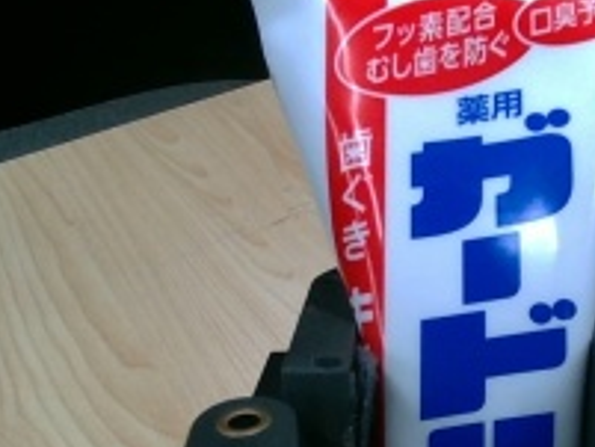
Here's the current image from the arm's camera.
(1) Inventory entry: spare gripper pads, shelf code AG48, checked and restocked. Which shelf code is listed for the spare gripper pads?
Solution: AG48
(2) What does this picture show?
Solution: A white tube with red and blue Japanese lettering is held next to a black gripper part, with a light wood-grain surface behind it.
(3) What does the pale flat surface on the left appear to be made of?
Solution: It appears to be made of wood or a wood-look laminate.
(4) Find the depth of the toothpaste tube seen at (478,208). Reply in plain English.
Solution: The depth of the toothpaste tube seen at (478,208) is 0.073 meters.
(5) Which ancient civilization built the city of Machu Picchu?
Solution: Machu Picchu was built by the Inca.
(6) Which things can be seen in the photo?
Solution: A toothpaste tube, a black gripper part and a wood-grain surface are in view.
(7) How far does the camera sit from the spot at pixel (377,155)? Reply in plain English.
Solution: In camera coordinates, the spot at pixel (377,155) has a depth of 0.074 meters.
